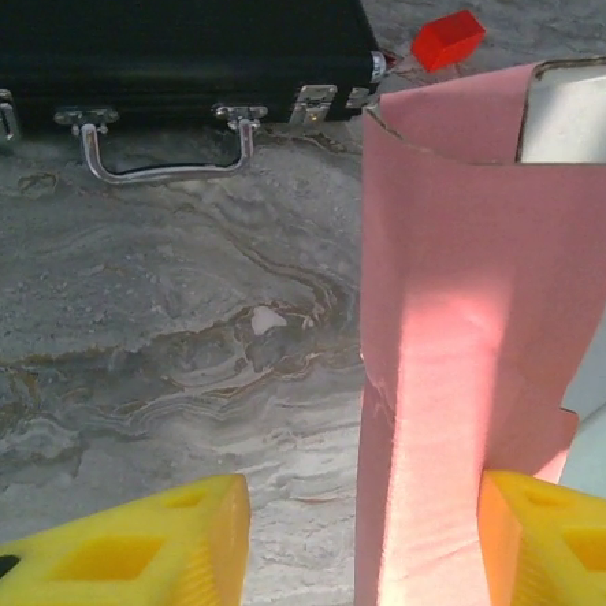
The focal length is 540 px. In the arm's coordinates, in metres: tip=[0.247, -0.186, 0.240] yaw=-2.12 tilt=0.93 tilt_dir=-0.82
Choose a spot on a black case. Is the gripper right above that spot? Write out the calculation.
Black case: at (21, 52)
Going straight down, the gripper lands at: (361, 502)
Error right in the image ~ -0.137 m
Error up in the image ~ 0.229 m
Image right, in the arm's axes = (cos(yaw), sin(yaw)) = (cos(-2.12), sin(-2.12)) = (-0.522, -0.853)
Image up, in the arm's axes = (-sin(yaw), cos(yaw)) = (0.853, -0.522)
Move = error right * image right + error up * image up = -0.137 * (-0.522, -0.853) + 0.229 * (0.853, -0.522) = (0.267, -0.003) m
Goal = tip + move = (0.247, -0.186) + (0.267, -0.003) = (0.514, -0.189) m
Length of the move = sqrt(0.267**2 + (-0.003)**2) = 0.267 m
Lined up (within 0.02 m)? 0.267 >= 0.02, so no
